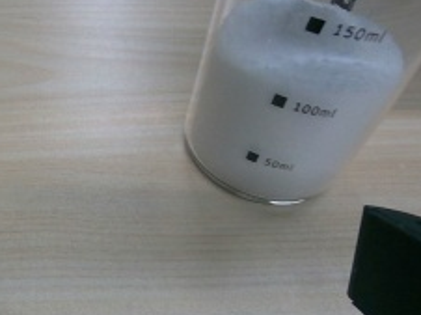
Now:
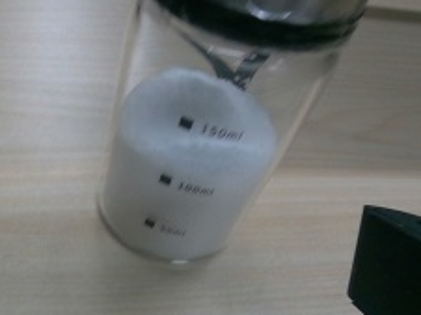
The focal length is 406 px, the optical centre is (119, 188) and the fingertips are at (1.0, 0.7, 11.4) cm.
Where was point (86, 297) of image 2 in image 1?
[178, 237]
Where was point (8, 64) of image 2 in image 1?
[78, 11]
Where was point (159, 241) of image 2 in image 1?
[261, 177]
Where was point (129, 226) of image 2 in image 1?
[227, 162]
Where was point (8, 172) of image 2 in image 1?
[88, 114]
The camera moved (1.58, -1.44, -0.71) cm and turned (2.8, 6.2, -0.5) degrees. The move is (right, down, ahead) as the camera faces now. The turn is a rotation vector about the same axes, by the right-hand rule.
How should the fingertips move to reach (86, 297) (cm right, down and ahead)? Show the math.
Same point in image 1: (178, 237)
Lens distortion: small
Without the rotation = (178, 237) rotated by (-2.8, -6.2, 0.5) degrees = (133, 257)
Disparity in x = 133 - 86 = 47 px
Pixels from centre = 133 - 119 = 14 px
Depth = (focal length * move right - pixels from centre * move ahead) / disparity = (406 * 1.58 - 14 * (-0.71)) / 47 = (641.48 - (-9.94)) / 47 = 651.42 / 47 = 13.9 cm
Right of the camera = (x - centre x) * depth / focal length = (86 - 119) * 13.9 / 406 = -1.1 cm
Down from the camera = (y - centre y) * depth / focal length = (297 - 188) * 13.9 / 406 = 3.7 cm
From the fingertips = (right, down, depth) - fingertips = (-1.1, 3.7, 13.9) - (1.0, 0.7, 11.4) = (-2.1, 3.0, 2.5) cm
Between the fingers? no
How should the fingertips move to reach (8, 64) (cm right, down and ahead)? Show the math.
Same point in image 1: (78, 11)
Lens distortion: small
Without the rotation = (78, 11) rotated by (-2.8, -6.2, 0.5) degrees = (36, 31)
Disparity in y = 31 - 64 = -33 px
Pixels from centre = 31 - 188 = -157 px
Depth = (focal length * move down - pixels from centre * move ahead) / disparity = (406 * (-1.44) - (-157) * (-0.71)) / (-33) = (-584.64 - 111.47) / (-33) = -696.11 / (-33) = 21.1 cm
Right of the camera = (x - centre x) * depth / focal length = (8 - 119) * 21.1 / 406 = -5.8 cm
Down from the camera = (y - centre y) * depth / focal length = (64 - 188) * 21.1 / 406 = -6.4 cm
From the fingertips = (right, down, depth) - fingertips = (-5.8, -6.4, 21.1) - (1.0, 0.7, 11.4) = (-6.8, -7.1, 9.7) cm
Between the fingers? no
